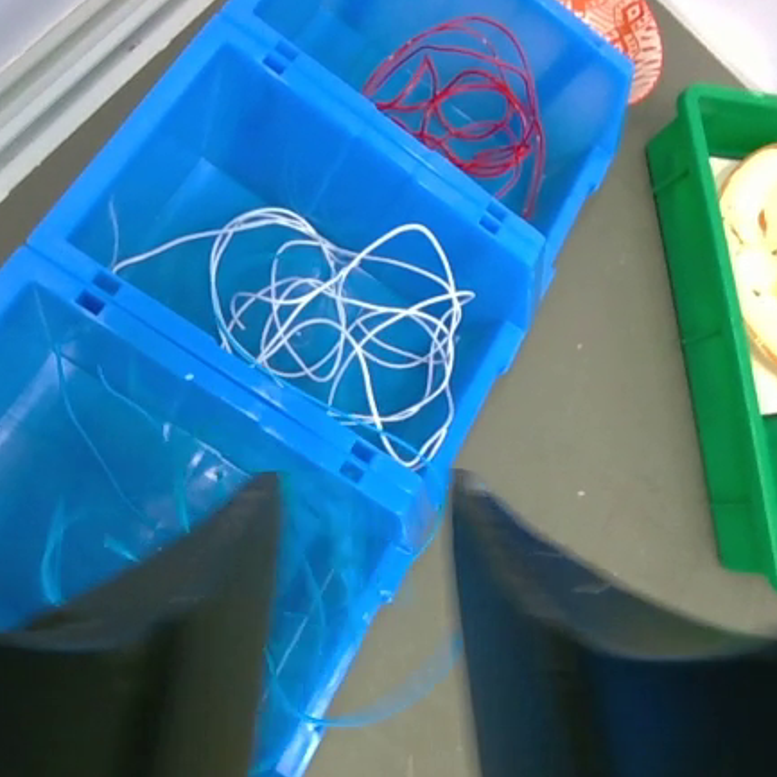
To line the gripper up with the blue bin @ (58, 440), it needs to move 17 centimeters left.
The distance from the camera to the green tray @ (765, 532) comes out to 46 centimeters.
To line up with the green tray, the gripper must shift right.
